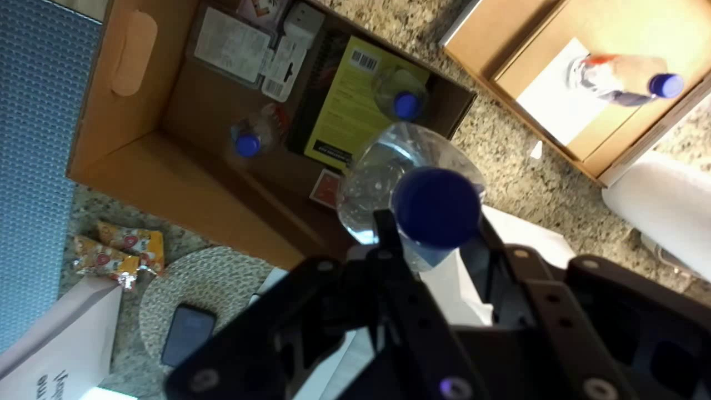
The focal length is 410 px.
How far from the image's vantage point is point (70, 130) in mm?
1607

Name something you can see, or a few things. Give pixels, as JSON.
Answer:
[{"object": "held bottle", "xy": [366, 185]}]

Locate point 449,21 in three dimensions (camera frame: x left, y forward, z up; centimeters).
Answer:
(-14.7, 65.9, 29.0)

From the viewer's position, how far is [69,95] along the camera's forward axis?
155.1cm

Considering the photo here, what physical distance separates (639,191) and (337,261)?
2.441 feet

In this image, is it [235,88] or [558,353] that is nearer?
[558,353]

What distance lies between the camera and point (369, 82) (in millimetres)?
656

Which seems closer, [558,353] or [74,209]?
[558,353]

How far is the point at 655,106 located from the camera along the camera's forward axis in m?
0.713

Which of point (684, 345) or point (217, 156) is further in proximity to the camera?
point (217, 156)

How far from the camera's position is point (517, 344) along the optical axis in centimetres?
9.3

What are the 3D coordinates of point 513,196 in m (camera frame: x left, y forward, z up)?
(-0.298, 0.780, 0.008)

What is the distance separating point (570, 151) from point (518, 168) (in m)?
0.090

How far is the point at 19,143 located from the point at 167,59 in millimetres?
1478

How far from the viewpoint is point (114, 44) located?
1.481 ft

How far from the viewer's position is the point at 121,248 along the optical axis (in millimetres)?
684

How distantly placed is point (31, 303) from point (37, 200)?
56.9 cm

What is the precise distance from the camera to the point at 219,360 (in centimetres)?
8.5
